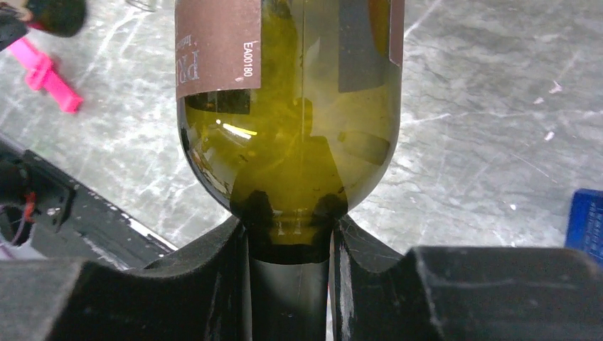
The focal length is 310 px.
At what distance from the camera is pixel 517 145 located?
271mm

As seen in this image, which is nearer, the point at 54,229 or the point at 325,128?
the point at 325,128

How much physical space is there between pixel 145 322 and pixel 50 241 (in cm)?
52.8

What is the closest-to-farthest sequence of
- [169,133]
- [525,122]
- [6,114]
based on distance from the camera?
[525,122] → [169,133] → [6,114]

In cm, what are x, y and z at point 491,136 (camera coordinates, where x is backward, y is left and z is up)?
(-27.6, -16.7, 3.0)

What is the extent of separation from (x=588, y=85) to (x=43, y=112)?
0.65m

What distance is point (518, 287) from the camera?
3.2 centimetres

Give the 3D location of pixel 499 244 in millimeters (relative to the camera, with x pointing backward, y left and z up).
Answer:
(-277, -174, -68)

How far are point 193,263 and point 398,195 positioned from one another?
25.7 centimetres

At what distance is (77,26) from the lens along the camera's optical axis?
41.3cm

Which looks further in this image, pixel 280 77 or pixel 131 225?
pixel 131 225

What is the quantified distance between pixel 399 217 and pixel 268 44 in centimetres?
26.1

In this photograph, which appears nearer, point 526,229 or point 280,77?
point 280,77

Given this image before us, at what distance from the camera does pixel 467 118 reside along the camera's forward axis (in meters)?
0.28

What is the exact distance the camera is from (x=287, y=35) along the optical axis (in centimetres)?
7.3

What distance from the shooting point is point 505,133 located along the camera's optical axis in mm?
273

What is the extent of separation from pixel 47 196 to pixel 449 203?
0.52 meters

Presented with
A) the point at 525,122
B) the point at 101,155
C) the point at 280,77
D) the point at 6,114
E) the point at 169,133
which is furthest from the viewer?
the point at 6,114

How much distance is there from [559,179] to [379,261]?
0.903 feet

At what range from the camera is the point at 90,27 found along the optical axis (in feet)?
1.35

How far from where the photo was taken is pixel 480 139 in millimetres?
279

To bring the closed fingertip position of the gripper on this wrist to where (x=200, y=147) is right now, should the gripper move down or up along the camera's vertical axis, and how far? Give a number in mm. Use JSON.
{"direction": "up", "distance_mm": 25}

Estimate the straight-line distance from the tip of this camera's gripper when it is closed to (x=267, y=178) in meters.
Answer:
0.07

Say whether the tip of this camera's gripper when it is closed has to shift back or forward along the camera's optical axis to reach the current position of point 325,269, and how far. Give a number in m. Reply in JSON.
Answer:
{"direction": "back", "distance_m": 0.042}

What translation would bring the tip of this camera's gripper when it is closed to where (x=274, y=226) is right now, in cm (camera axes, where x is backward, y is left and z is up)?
(4.9, 0.5, 0.0)

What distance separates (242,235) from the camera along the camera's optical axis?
104mm

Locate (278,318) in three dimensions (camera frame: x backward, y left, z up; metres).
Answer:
(-0.102, 0.010, -0.050)
